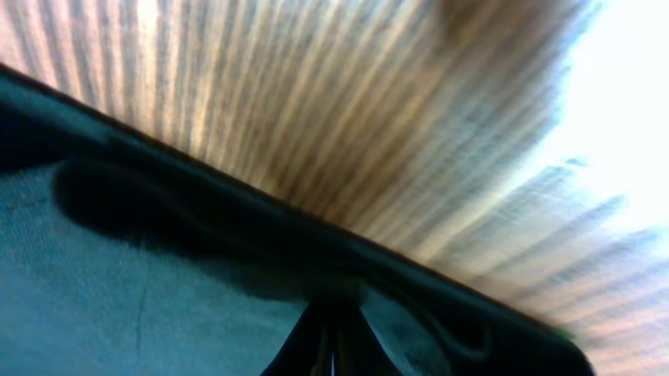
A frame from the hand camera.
Input: Pixel (241, 331) and pixel (69, 150): which one is nearer to the camera?
Output: Pixel (69, 150)
Input: Next: pixel (507, 221) or pixel (66, 224), which is closer to the camera?
Output: Pixel (507, 221)
Input: How far into the scene is pixel (72, 88), counting from the camera? Round it.
Output: 6 centimeters
Input: camera to pixel (623, 257) distance pls
Round it.
Output: 7 centimeters
